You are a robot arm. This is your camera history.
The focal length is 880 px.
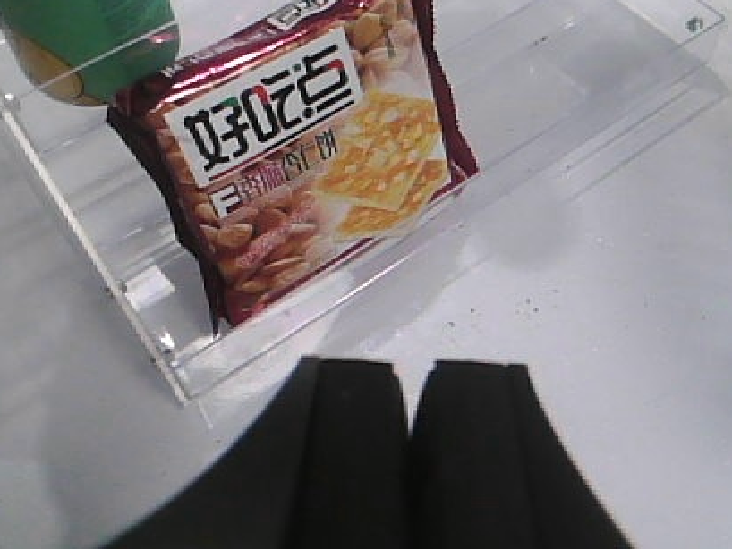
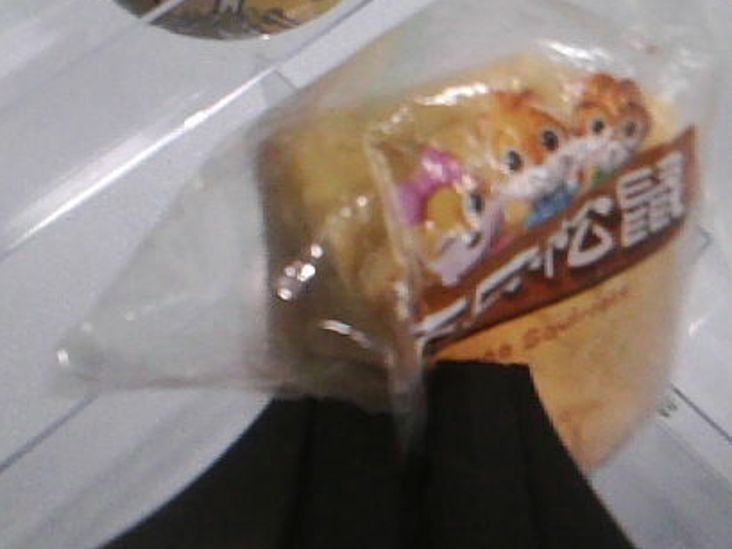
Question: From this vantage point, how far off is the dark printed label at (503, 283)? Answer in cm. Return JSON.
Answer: {"answer_cm": 12.2}

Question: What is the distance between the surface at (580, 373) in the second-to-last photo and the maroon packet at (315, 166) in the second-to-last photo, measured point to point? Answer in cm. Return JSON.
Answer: {"answer_cm": 15.1}

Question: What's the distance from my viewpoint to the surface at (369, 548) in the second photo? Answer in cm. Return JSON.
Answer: {"answer_cm": 8.1}

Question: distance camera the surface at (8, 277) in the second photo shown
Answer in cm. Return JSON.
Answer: {"answer_cm": 38.1}

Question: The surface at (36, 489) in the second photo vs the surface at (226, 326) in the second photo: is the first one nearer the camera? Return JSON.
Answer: {"answer": false}

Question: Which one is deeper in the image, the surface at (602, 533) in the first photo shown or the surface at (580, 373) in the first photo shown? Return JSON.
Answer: {"answer": "surface at (580, 373) in the first photo shown"}

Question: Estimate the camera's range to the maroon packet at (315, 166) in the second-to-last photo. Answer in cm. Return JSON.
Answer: {"answer_cm": 37.5}

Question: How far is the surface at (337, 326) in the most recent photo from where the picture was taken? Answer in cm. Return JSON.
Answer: {"answer_cm": 11.3}

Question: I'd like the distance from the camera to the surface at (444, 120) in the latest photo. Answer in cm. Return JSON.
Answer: {"answer_cm": 12.3}

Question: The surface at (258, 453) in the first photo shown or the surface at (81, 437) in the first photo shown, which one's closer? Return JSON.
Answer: {"answer": "surface at (258, 453) in the first photo shown"}

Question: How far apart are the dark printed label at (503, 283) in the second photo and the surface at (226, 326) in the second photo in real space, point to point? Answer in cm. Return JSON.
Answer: {"answer_cm": 4.3}

